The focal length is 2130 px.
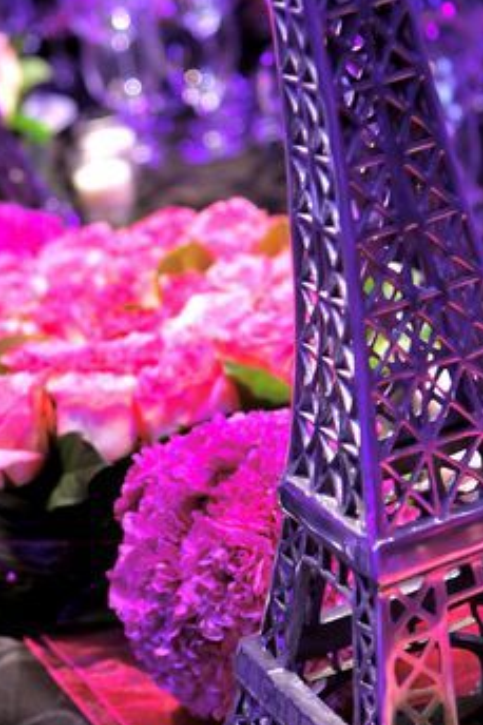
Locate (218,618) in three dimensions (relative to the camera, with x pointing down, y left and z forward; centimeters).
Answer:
(23, 2, 194)

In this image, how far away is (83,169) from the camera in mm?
3344

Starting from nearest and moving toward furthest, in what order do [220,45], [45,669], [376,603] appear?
[376,603] < [45,669] < [220,45]

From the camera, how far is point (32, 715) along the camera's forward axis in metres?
2.20

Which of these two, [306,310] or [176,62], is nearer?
[306,310]

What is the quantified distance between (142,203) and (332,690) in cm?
169

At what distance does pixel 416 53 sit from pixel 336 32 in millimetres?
73

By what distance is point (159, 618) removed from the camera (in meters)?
1.99

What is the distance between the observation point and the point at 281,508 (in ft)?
5.79

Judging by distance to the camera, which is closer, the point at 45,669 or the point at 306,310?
the point at 306,310

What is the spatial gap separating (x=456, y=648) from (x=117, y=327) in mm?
672

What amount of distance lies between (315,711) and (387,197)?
0.42m

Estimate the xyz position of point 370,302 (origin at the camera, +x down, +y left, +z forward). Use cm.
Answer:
(-5, -10, 162)

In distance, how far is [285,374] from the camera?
7.40ft

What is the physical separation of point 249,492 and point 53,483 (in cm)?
36

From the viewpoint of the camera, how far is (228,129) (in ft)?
11.6

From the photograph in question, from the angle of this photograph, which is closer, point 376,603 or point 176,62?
point 376,603

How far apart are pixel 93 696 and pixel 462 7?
4.06ft

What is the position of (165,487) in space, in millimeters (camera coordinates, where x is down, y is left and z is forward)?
(119, 72, 2022)

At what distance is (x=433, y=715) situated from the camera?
1706 millimetres

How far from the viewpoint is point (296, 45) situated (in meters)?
1.59

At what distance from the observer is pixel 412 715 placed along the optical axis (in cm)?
166

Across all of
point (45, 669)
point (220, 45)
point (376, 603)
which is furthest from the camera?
point (220, 45)
